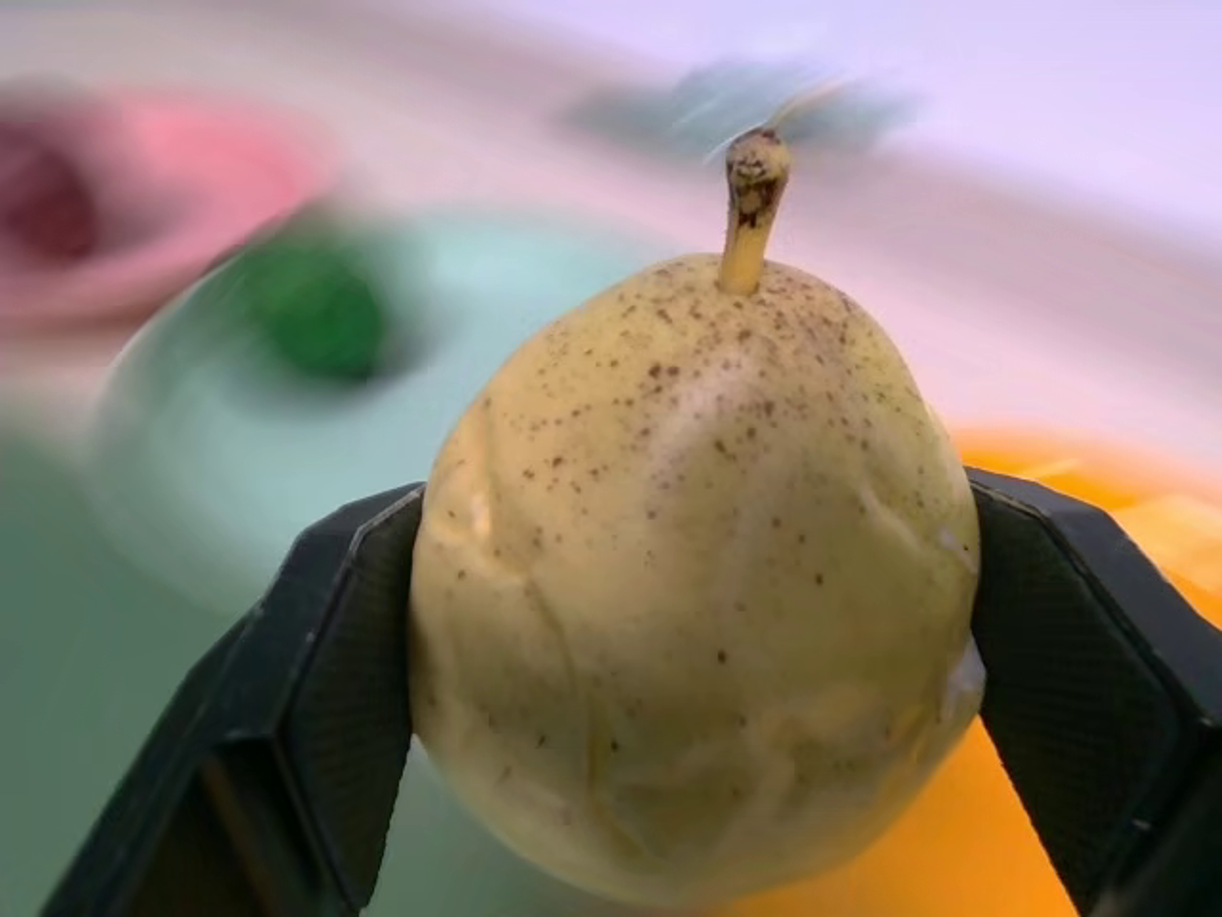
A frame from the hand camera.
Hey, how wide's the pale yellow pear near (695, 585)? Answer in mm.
64 millimeters
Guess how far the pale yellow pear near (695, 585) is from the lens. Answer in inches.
2.6 inches
